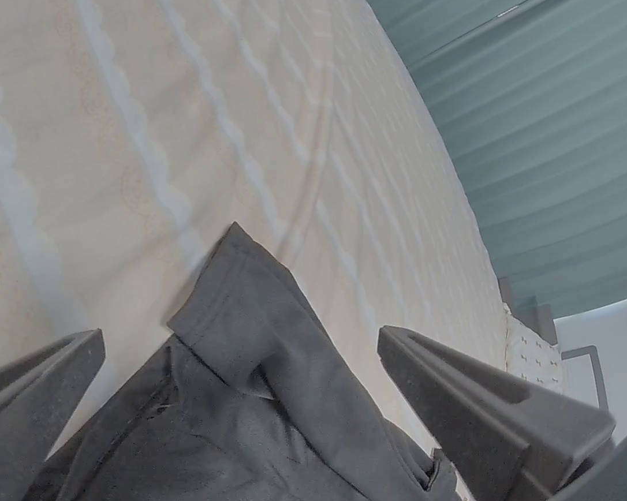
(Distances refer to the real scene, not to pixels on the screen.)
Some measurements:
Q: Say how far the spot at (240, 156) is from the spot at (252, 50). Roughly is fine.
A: 0.13 m
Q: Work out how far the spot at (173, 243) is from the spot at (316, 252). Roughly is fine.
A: 0.13 m
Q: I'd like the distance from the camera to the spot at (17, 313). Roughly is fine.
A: 0.08 m
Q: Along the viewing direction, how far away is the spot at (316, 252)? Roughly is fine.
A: 0.26 m
